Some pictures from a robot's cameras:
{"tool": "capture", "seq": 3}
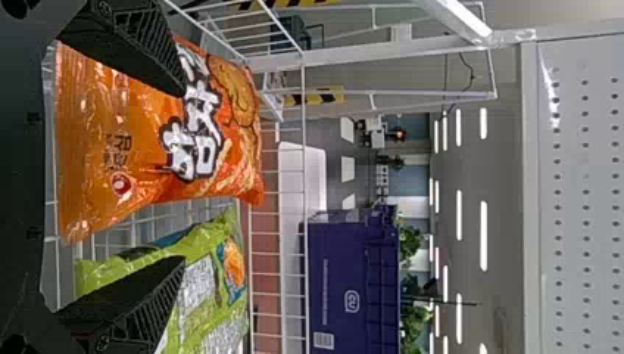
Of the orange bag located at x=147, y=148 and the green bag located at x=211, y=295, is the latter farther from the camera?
Yes
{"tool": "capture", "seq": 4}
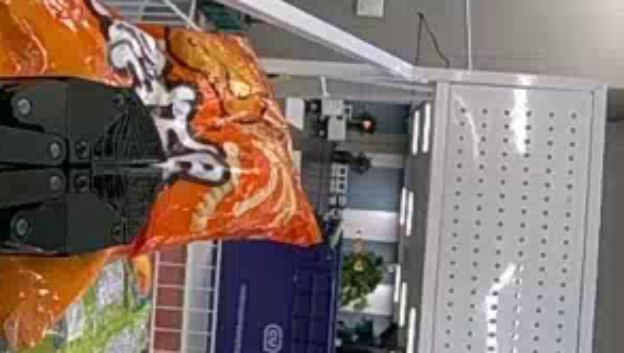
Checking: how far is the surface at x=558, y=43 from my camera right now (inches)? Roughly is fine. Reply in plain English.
The surface at x=558, y=43 has a depth from the camera of 80 inches.
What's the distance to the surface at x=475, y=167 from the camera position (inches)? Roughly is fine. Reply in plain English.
The surface at x=475, y=167 sits 21 inches from the camera.
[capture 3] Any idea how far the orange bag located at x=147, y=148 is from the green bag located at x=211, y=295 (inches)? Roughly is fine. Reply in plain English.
Going straight from the orange bag located at x=147, y=148 to the green bag located at x=211, y=295 covers 6 inches.
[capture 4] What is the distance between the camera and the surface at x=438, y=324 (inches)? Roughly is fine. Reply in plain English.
Measured from the camera, the surface at x=438, y=324 is 21 inches away.
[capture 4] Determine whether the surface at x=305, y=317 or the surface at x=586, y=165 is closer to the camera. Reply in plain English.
Comparing how far the surface at x=305, y=317 and the surface at x=586, y=165 are from the camera, the nearer is the surface at x=586, y=165.
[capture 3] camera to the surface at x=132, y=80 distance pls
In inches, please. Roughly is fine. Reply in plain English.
In camera coordinates, the surface at x=132, y=80 has a depth of 8 inches.
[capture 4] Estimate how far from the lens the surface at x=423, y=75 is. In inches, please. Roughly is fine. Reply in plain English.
The surface at x=423, y=75 appears at a camera distance of 21 inches.
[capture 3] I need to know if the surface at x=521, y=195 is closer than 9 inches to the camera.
No
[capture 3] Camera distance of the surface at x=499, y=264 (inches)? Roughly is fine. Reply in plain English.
The picture puts the surface at x=499, y=264 at a depth of 166 inches.
